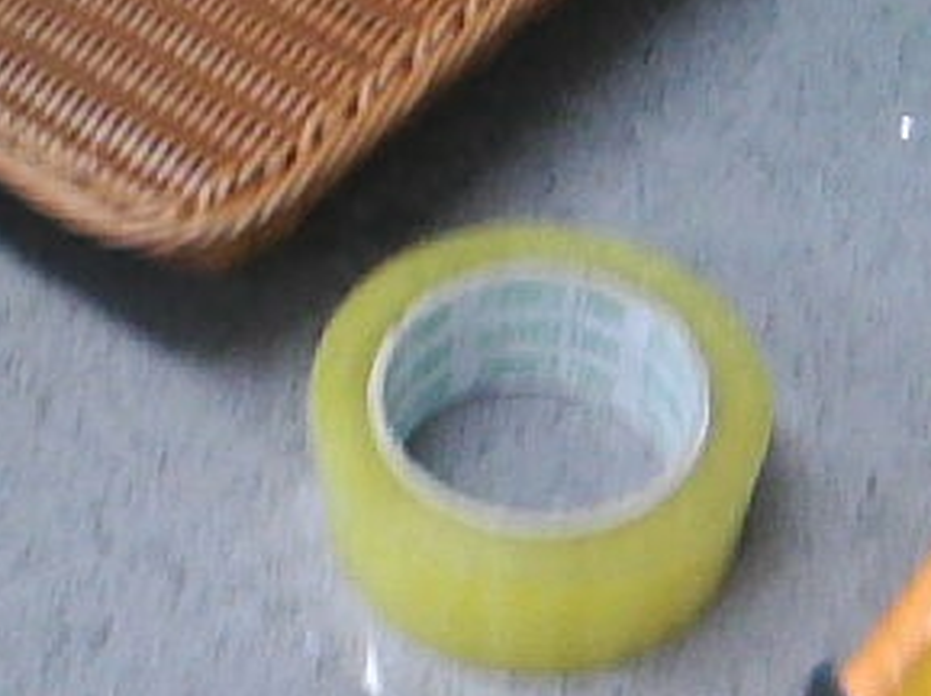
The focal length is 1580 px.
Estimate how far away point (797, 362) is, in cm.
44.7
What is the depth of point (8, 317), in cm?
45.7
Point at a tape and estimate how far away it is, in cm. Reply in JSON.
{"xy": [497, 307], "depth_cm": 41.3}
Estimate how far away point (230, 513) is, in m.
0.42
